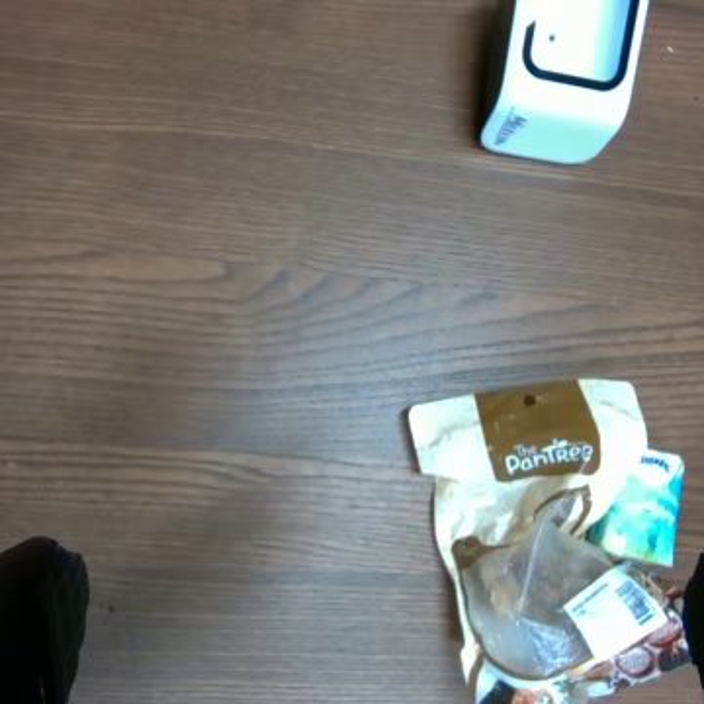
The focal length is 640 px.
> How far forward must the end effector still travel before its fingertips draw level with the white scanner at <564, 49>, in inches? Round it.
About 15 inches along the axis.
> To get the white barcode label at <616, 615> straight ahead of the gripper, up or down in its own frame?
It's down.
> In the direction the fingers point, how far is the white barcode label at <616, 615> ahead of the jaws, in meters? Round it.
Around 0.19 meters to go.
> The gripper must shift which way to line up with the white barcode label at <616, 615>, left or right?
For the white barcode label at <616, 615>, it's right.
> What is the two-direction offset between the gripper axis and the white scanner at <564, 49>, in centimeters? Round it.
Move 12 centimeters right and 7 centimeters up.
